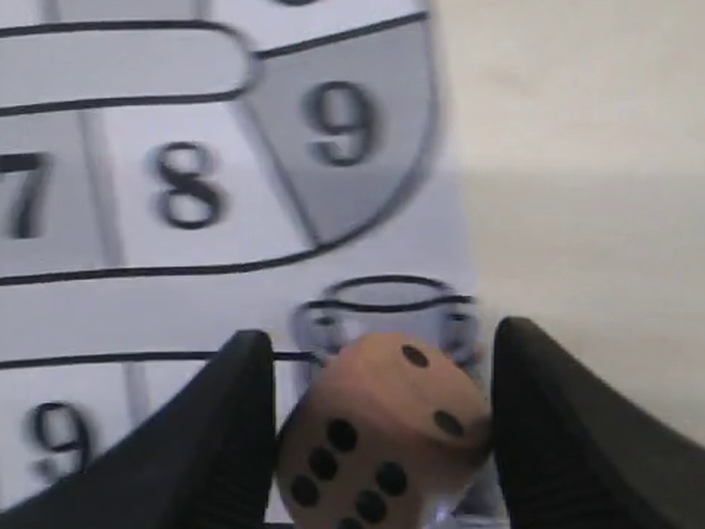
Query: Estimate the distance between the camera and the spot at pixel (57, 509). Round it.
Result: 0.07 meters
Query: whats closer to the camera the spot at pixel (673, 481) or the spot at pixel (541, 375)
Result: The spot at pixel (673, 481)
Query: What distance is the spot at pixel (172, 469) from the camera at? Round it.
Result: 0.08 meters
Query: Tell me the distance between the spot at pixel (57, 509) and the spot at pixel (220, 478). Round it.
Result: 0.02 meters
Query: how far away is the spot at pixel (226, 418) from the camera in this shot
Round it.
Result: 0.09 meters
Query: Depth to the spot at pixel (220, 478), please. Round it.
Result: 0.08 meters
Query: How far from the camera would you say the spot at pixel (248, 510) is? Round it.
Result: 0.10 meters
